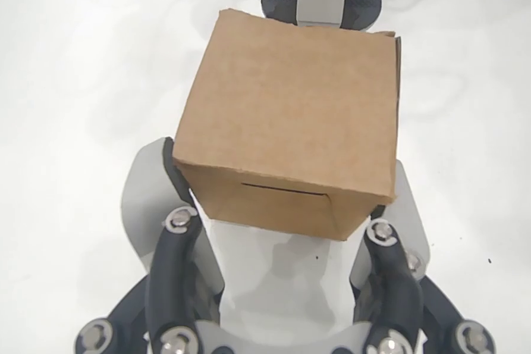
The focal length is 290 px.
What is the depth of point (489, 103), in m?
0.203
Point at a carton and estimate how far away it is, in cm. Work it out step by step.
Position in the image: (290, 122)
Opposite edges: (184, 109), (396, 142)
Apparent size = sqrt((396 - 184)**2 + (142 - 109)**2) = 215 px
True size ~ 7.6 cm
Depth = focal length * true size / apparent size = 290 * 7.6 / 215 = 10.3 cm
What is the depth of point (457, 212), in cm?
17.0
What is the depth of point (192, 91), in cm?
10.7
